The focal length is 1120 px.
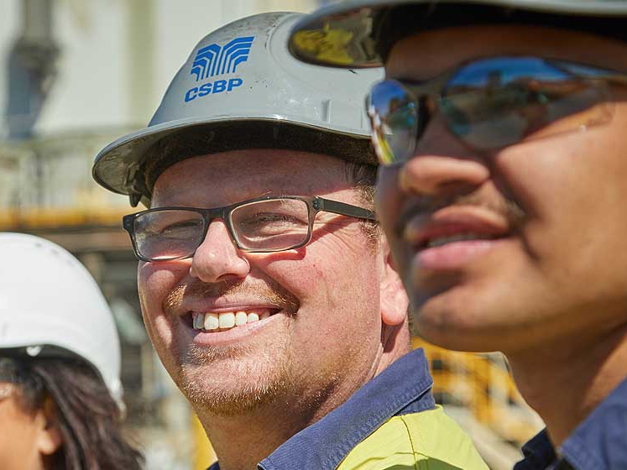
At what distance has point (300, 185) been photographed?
288 centimetres

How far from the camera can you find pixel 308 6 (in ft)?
69.8

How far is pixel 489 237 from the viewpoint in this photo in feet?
5.62

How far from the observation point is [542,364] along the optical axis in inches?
70.8

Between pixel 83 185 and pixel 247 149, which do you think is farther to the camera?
pixel 83 185

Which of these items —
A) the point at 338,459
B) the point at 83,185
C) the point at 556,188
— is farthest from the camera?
the point at 83,185

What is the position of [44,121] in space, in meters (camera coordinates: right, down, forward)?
(-5.54, -2.34, 22.77)

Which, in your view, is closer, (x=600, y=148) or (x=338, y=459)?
(x=600, y=148)

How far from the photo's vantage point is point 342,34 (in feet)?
6.82

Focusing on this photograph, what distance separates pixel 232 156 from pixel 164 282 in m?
0.38

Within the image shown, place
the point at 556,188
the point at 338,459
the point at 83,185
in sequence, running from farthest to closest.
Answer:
the point at 83,185
the point at 338,459
the point at 556,188

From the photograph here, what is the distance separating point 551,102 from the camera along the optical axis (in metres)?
1.67

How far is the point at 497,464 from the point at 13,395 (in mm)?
2728

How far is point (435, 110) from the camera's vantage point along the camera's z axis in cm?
179

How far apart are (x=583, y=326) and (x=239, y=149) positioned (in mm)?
1408

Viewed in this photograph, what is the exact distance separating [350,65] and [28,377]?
2079mm

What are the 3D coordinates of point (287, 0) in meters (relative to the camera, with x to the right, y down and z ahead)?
(-0.47, -4.25, 20.36)

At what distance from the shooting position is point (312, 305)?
2.76 meters

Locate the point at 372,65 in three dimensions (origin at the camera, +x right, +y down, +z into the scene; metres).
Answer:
(0.11, -0.33, 2.22)

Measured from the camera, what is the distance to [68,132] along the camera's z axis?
2200 cm

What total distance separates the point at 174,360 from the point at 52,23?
21071 mm

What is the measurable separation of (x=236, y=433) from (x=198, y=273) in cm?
42
